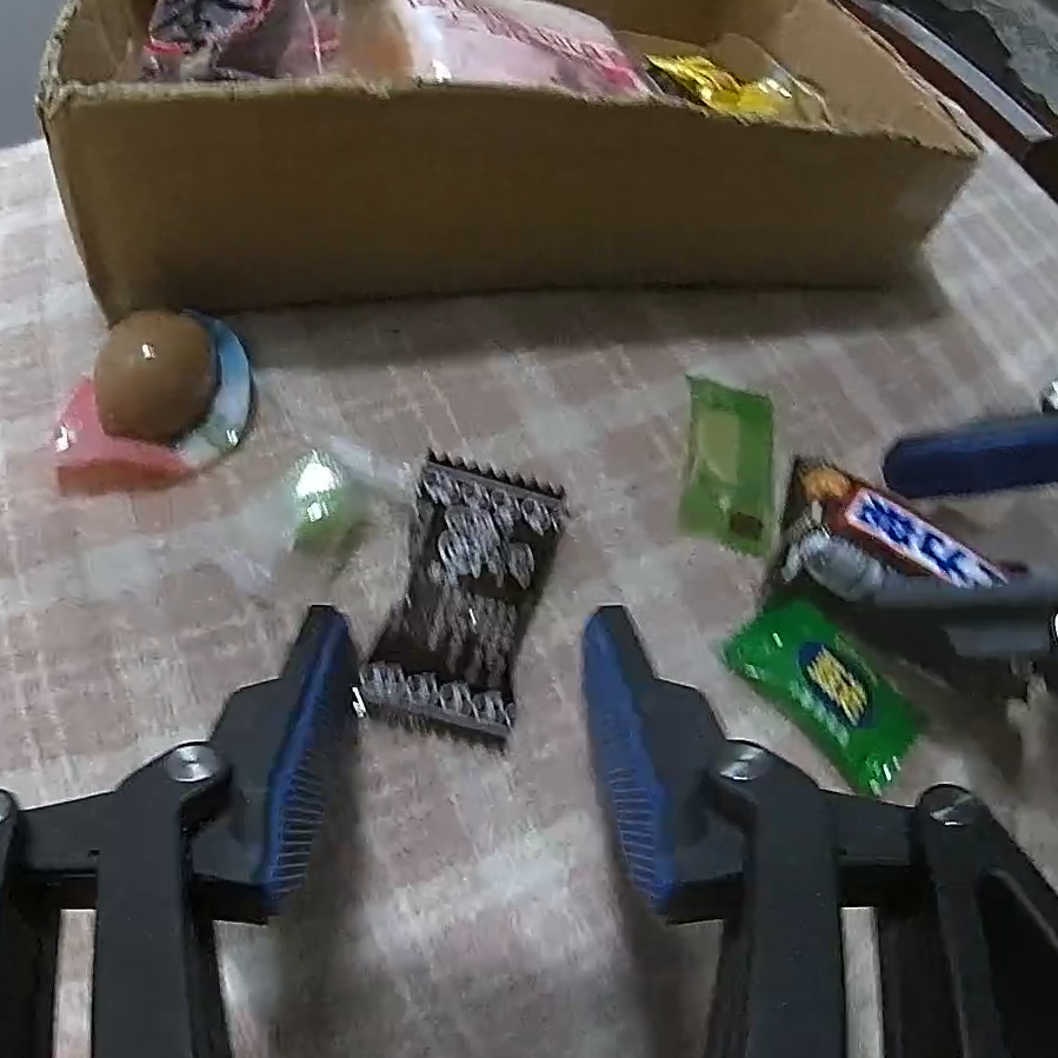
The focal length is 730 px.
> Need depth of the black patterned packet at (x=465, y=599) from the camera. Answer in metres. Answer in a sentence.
The depth of the black patterned packet at (x=465, y=599) is 0.128 metres.
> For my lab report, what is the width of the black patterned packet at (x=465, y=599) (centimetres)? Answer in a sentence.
To grasp the black patterned packet at (x=465, y=599), the gripper must open about 2.4 centimetres.
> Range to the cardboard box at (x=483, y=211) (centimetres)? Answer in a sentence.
The estimated depth of the cardboard box at (x=483, y=211) from the camera is 15.2 centimetres.
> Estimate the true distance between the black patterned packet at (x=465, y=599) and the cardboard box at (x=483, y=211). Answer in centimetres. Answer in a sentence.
As the crow flies, the black patterned packet at (x=465, y=599) to the cardboard box at (x=483, y=211) is 8.2 centimetres.
